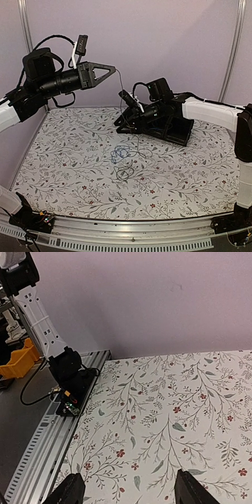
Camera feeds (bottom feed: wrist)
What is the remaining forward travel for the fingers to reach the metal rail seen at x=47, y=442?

Around 28.1 centimetres forward.

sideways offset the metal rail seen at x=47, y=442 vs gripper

For the metal rail seen at x=47, y=442: 20.1 centimetres left.

